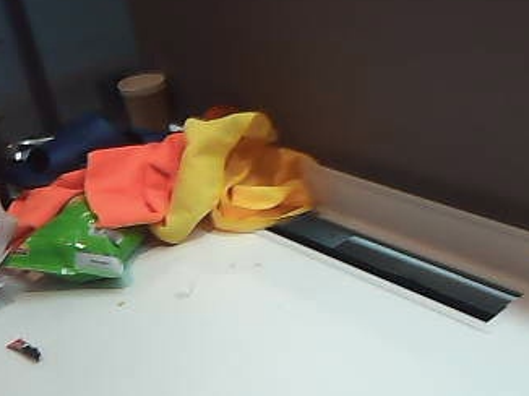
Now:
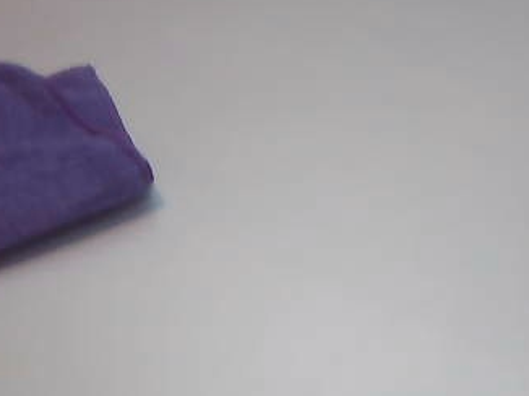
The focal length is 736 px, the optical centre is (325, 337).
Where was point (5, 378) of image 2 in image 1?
out of view
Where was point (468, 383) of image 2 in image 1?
out of view
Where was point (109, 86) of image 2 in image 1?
out of view
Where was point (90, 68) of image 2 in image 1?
out of view
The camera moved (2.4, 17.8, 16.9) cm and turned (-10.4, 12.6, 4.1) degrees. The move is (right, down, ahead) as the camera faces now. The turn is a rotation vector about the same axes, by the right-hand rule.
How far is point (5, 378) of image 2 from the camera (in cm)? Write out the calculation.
Same point in image 1: out of view, so can't triangulate
Estimated depth ≈ 26.8 cm
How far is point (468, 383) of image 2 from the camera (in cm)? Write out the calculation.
Same point in image 1: out of view, so can't triangulate
Estimated depth ≈ 26.5 cm
